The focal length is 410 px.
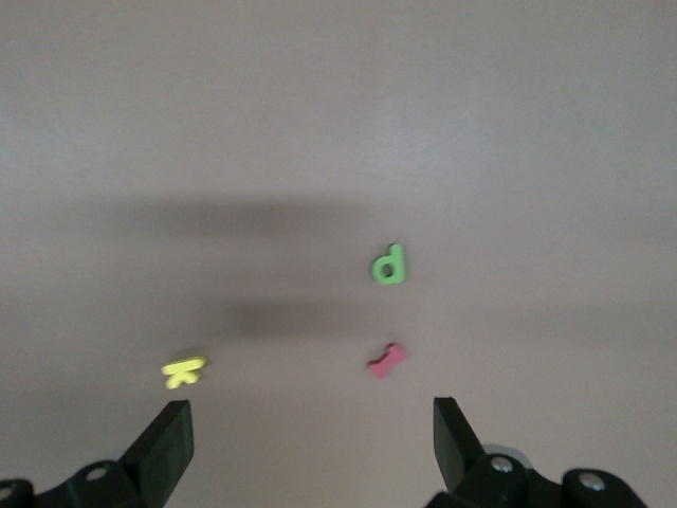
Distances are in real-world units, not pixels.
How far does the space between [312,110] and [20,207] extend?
255 millimetres

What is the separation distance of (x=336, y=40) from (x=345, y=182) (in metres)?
0.107

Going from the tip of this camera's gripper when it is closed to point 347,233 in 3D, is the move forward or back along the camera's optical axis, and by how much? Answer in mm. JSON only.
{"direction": "forward", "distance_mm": 173}

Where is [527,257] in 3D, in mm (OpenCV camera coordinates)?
(155, 2, 338)

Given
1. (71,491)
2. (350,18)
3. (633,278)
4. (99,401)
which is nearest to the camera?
(71,491)

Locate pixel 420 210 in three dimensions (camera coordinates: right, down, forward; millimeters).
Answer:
(65, -37, 332)

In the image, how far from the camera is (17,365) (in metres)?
0.360

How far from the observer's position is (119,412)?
14.42 inches

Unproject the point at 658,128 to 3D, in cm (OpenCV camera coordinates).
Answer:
(24.9, -10.0, 31.8)

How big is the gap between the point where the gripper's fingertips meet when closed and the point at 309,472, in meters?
0.254

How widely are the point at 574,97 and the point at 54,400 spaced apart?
1.674ft

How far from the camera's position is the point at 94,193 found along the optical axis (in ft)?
1.094

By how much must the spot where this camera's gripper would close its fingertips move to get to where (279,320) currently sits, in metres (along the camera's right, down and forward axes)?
(-0.041, -0.005, 0.186)

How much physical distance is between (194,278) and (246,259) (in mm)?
48

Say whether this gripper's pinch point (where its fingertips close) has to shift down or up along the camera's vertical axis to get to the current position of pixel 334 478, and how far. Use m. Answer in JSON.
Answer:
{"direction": "down", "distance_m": 0.146}

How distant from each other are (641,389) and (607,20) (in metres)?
0.306

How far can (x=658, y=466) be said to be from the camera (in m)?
0.369

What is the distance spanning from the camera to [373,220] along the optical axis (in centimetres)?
33.5

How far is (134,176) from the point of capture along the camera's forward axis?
0.331 metres

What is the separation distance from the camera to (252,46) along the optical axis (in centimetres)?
31.3

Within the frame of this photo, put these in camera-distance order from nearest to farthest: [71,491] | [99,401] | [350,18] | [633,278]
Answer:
[71,491]
[350,18]
[633,278]
[99,401]

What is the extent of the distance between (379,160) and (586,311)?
0.714ft

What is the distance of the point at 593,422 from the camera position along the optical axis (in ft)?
1.189

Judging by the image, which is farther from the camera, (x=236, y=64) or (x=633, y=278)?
(x=633, y=278)

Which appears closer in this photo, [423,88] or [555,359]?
[423,88]

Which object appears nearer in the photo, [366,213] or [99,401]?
[366,213]

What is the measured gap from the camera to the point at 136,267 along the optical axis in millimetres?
344
